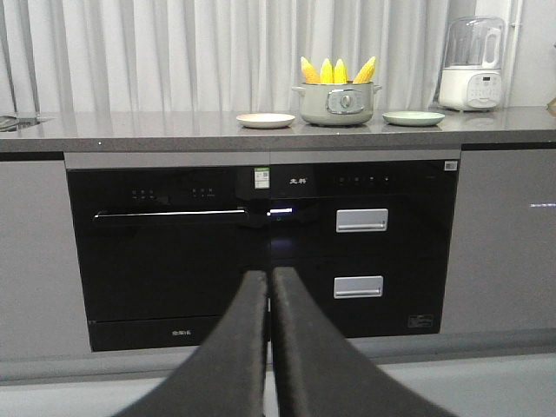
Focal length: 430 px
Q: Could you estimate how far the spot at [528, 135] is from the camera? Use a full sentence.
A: From the lens, the spot at [528, 135] is about 131 centimetres away.
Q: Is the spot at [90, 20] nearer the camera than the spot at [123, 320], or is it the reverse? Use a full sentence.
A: Between the spot at [90, 20] and the spot at [123, 320], the one that comes first in depth is the spot at [123, 320].
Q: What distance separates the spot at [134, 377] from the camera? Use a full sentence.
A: The depth of the spot at [134, 377] is 145 centimetres.
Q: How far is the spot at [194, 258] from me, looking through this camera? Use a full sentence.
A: Relative to the camera, the spot at [194, 258] sits at a depth of 135 centimetres.
